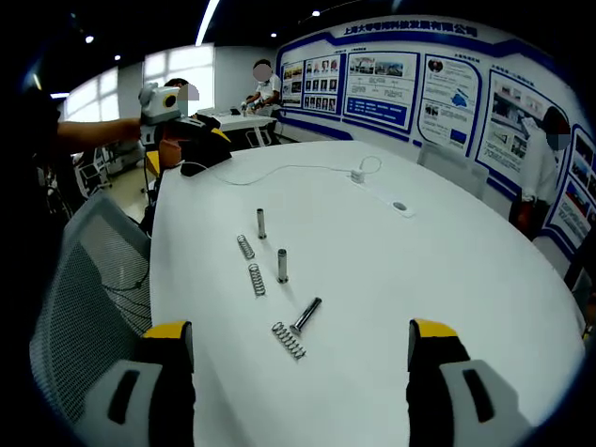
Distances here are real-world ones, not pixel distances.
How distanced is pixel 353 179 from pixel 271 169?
27.6cm

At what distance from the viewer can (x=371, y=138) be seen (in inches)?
94.23

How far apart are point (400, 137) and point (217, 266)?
7.981ft

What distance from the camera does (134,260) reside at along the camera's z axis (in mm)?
295

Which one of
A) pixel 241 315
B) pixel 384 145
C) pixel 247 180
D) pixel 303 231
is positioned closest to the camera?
pixel 241 315

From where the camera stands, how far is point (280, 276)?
10.94 inches

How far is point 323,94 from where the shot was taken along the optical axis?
110.72 inches

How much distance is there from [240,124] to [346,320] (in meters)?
2.273

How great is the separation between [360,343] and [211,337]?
0.187 meters

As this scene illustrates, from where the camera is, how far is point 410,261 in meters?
0.323

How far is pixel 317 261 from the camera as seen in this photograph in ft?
1.055

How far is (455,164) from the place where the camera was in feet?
2.493

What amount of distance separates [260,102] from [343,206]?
2.621 metres

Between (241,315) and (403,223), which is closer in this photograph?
(241,315)

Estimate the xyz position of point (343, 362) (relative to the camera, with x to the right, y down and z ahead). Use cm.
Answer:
(5.3, 16.1, 18.5)

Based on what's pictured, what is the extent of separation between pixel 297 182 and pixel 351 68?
8.962 feet

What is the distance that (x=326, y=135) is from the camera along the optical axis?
3174 millimetres

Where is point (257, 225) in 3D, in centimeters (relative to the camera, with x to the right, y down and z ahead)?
(-8.3, 0.5, 39.6)

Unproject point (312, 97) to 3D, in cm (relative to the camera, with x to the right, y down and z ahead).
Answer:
(25.3, -229.4, 306.8)

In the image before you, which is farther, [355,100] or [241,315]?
[355,100]

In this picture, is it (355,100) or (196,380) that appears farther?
(355,100)

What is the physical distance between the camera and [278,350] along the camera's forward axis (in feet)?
0.648

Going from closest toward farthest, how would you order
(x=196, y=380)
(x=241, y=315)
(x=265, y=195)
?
(x=196, y=380) → (x=241, y=315) → (x=265, y=195)
